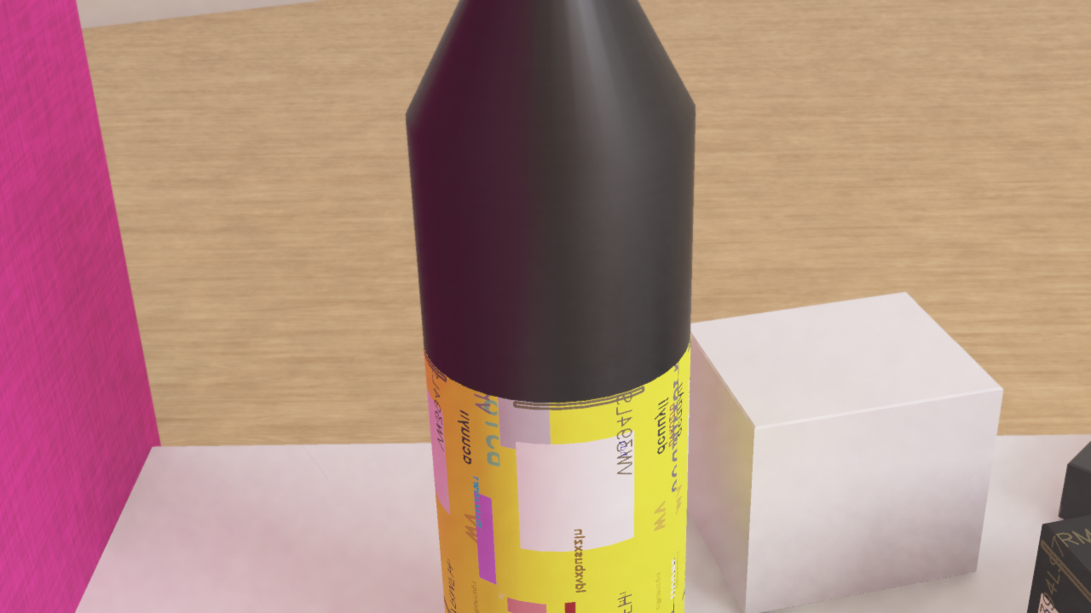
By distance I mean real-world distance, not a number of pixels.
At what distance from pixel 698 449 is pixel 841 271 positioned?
62.68 inches

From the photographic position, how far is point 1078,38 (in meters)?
3.072

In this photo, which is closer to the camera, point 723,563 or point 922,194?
point 723,563

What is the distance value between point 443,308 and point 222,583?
9.07 inches

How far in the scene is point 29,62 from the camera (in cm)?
54.5

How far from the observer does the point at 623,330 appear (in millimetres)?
421

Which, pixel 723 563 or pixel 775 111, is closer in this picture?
pixel 723 563

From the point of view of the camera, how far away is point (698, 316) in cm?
203.2

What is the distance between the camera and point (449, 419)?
0.450 metres

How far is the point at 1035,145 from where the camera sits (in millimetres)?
2554

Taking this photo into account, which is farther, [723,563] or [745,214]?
[745,214]

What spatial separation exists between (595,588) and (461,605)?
5.3 cm

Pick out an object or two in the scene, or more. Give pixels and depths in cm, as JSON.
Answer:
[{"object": "box", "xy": [837, 450], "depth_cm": 54.1}]

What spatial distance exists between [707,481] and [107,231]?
0.942ft

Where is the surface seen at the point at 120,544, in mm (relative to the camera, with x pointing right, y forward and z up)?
(-188, 624, -105)

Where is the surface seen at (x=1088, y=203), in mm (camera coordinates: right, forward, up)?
(894, 2328, 169)

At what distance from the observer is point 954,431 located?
551 millimetres

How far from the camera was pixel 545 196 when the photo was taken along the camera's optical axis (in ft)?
1.295
